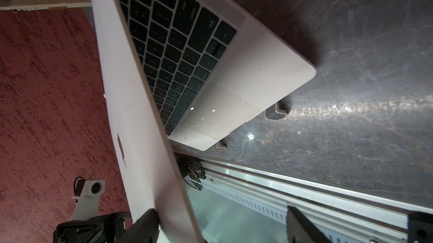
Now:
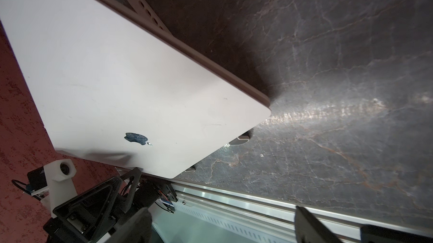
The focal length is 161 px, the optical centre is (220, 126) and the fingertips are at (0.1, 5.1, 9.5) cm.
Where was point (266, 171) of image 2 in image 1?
[302, 149]
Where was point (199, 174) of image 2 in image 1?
[229, 152]
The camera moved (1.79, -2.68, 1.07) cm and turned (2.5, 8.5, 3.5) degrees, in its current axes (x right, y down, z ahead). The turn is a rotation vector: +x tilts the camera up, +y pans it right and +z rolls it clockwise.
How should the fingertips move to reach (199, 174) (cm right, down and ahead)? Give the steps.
In image 1: (229, 152)
Lens distortion: small, but non-square pixels can throw off triangulation
Estimated depth: about 35.4 cm
Right of the camera: about -4.6 cm
Down from the camera: about 9.7 cm
From the fingertips = (right, down, depth) - fingertips = (-4.6, 9.7, 35.4) - (0.1, 5.1, 9.5) = (-4.7, 4.6, 25.9) cm
Would the fingertips close on that exact spot? no
